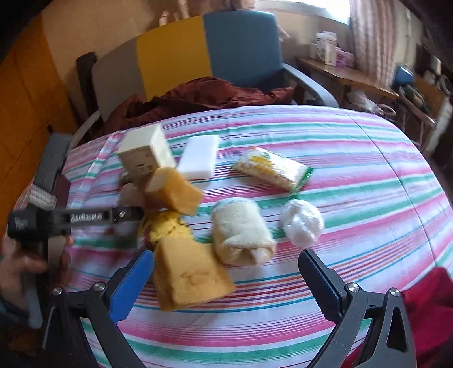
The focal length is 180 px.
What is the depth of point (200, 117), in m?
0.383
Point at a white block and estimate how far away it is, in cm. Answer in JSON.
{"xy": [200, 156], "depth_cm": 27.2}
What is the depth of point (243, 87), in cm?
75.8
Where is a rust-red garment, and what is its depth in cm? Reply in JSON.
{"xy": [198, 99], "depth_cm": 46.1}
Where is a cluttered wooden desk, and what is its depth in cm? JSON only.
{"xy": [348, 76], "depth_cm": 53.5}
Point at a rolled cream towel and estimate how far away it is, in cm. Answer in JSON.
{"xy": [241, 232], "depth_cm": 16.1}
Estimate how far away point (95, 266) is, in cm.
19.0
